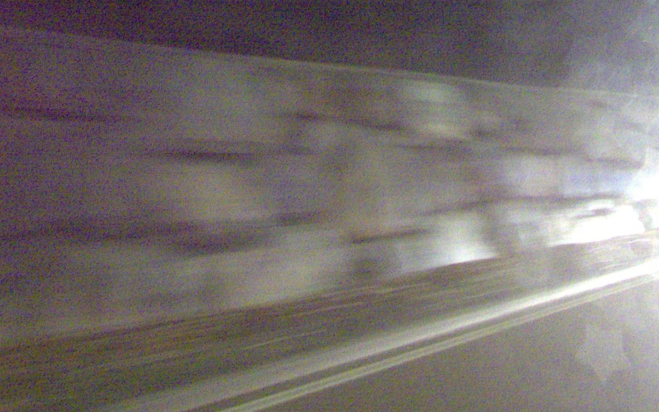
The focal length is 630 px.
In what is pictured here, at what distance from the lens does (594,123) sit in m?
9.10

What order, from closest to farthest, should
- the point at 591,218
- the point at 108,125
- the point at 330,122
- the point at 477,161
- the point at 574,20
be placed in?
the point at 108,125, the point at 330,122, the point at 477,161, the point at 591,218, the point at 574,20

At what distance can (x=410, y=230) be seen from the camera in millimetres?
6654

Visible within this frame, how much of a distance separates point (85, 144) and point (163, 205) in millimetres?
703

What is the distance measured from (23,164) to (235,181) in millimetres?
1580

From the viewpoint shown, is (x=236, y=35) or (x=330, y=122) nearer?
(x=330, y=122)

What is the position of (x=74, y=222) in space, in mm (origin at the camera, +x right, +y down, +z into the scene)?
(-1772, 102, 4525)

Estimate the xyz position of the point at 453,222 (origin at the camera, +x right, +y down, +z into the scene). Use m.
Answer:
(1.39, 0.17, 6.95)

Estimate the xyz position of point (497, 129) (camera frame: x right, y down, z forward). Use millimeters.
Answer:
(2120, -928, 7684)

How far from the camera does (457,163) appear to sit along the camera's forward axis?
7226 millimetres

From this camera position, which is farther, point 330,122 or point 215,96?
point 330,122

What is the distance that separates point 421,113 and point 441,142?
54cm

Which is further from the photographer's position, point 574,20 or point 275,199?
point 574,20

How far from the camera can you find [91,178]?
457cm

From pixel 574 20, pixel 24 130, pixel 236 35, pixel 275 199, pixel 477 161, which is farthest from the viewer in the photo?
pixel 574 20

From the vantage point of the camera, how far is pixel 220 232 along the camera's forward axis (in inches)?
202

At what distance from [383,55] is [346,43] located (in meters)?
0.93

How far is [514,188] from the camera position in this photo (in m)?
7.79

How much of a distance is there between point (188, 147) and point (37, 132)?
1.09m

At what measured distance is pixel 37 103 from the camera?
447 cm

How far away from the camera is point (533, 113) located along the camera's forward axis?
8191 mm

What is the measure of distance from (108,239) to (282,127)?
1821mm

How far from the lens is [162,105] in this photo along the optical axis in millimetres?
4960
